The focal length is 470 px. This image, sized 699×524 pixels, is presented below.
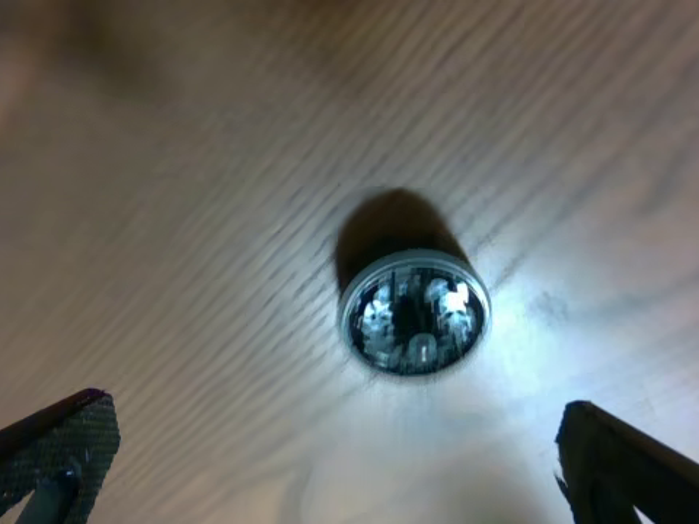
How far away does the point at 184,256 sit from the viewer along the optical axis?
169mm

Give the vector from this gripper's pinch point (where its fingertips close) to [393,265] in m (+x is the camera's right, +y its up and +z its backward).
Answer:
(0.017, 0.033, -0.054)

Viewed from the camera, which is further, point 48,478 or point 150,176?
point 150,176

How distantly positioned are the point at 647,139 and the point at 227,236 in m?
0.14

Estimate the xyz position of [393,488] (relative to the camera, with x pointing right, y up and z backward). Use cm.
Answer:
(2.1, -10.9, -22.9)

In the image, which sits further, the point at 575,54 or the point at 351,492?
the point at 351,492

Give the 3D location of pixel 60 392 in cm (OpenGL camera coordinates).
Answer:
(-12.2, -5.5, -19.4)

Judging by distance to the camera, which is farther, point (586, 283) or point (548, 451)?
point (548, 451)

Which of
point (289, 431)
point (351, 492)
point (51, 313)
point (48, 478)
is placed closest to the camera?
point (48, 478)

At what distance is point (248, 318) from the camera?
0.18 meters

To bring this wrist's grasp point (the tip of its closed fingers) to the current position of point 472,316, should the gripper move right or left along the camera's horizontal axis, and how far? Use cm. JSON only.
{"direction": "right", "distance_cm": 4.3}

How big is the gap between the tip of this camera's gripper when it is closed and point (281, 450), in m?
0.13

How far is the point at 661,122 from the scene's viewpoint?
0.15m

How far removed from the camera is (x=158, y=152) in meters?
0.15

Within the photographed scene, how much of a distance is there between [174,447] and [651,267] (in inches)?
8.33

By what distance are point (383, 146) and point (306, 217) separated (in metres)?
0.04

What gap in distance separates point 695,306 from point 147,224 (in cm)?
20.9

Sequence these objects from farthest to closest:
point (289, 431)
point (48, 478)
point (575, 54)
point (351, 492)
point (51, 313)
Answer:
1. point (351, 492)
2. point (289, 431)
3. point (51, 313)
4. point (575, 54)
5. point (48, 478)

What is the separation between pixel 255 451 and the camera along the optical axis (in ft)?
0.70

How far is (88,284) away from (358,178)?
0.11m

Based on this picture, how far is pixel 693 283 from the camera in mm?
183

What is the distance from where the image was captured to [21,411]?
19.8cm

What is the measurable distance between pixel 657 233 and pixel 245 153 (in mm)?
148

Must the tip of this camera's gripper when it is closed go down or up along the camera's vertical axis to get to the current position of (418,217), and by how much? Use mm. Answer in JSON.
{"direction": "up", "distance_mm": 50}

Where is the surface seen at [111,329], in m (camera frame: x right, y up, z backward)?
(-0.093, -0.026, -0.181)

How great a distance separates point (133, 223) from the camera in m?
0.16

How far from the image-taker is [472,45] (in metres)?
0.14
